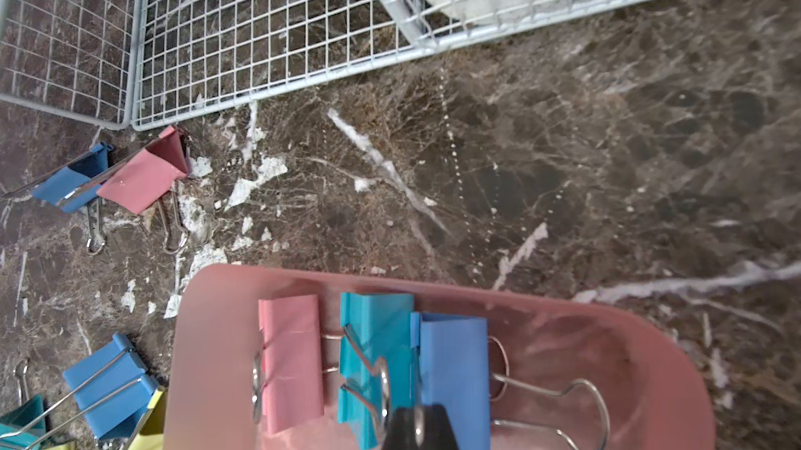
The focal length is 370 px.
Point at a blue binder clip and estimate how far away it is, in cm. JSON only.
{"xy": [455, 373], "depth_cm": 12.6}
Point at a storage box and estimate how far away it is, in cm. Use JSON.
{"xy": [211, 345], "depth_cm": 16.7}
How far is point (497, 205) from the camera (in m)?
0.149
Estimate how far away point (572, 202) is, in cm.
13.7
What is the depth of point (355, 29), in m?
0.186
